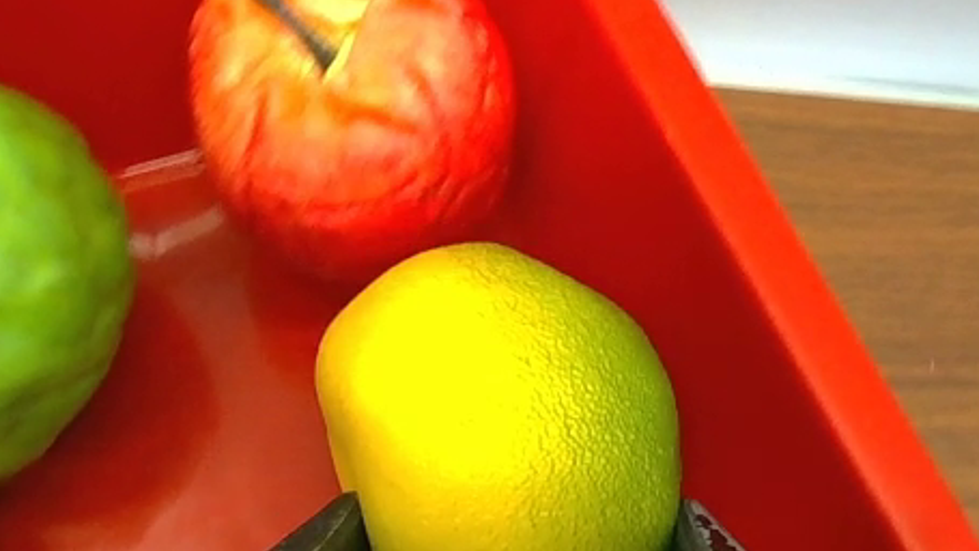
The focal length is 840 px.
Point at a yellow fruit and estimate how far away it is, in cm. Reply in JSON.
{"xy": [500, 401], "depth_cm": 12.0}
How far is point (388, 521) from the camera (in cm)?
12.4
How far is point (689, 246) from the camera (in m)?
0.146
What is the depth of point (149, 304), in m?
0.187
